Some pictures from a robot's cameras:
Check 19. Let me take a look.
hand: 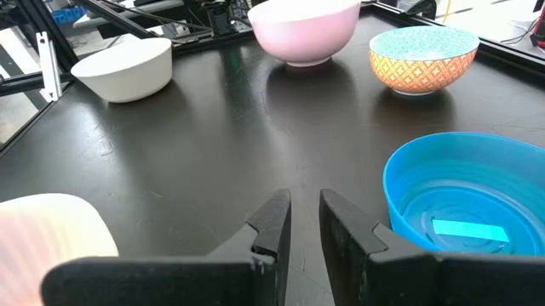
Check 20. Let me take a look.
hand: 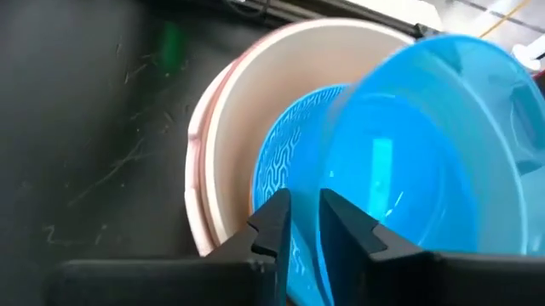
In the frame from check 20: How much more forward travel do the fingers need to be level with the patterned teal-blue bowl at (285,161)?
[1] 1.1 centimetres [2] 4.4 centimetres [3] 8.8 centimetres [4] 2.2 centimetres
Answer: 4
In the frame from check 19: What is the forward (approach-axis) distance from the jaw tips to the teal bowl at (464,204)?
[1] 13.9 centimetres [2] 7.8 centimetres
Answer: 2
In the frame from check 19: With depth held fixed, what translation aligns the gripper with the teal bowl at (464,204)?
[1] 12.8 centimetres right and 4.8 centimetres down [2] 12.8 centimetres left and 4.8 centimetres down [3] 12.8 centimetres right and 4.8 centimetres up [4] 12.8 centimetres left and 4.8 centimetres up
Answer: 1
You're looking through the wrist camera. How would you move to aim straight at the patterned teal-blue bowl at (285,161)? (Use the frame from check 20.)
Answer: 0.5 centimetres left and 0.8 centimetres up
